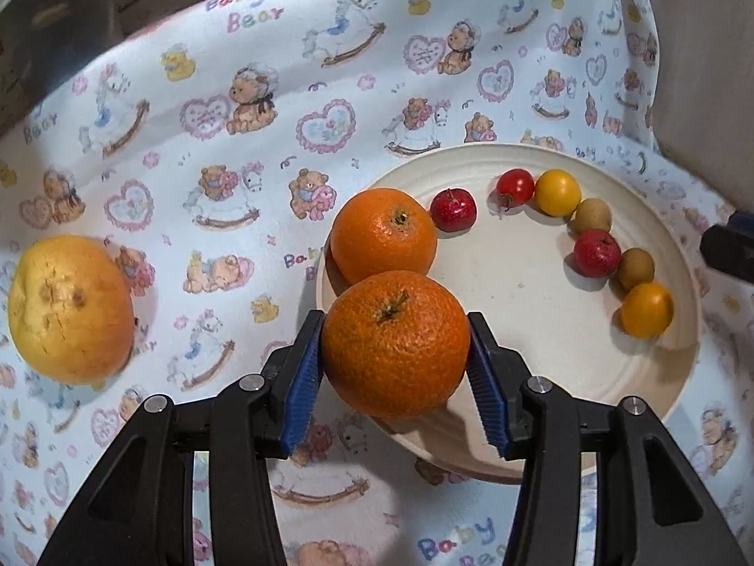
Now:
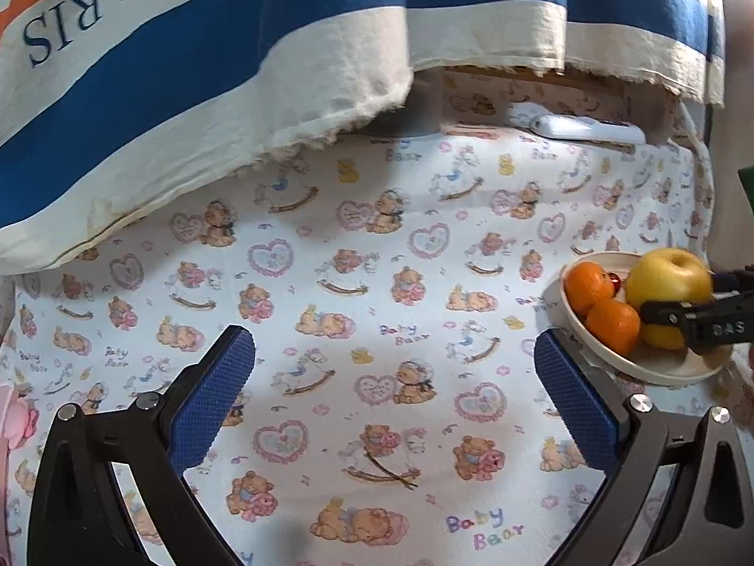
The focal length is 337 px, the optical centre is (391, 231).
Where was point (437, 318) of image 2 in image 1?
[170, 309]
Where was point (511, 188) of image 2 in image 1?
[212, 91]
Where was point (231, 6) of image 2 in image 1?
out of view
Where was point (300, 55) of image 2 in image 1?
out of view
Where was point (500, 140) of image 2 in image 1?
[163, 28]
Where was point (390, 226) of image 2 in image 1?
[76, 209]
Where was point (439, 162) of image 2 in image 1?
[80, 108]
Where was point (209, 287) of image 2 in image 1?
out of view
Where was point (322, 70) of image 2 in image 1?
out of view
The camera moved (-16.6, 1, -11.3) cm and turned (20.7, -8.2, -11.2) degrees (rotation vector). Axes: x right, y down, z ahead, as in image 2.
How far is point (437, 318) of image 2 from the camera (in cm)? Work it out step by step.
Match in image 1: (170, 309)
Lens distortion: too large to triangulate
Depth by eye: about 28.3 cm
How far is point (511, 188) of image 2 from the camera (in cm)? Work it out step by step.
Match in image 1: (212, 91)
Lens distortion: too large to triangulate
Depth by eye: about 28.7 cm
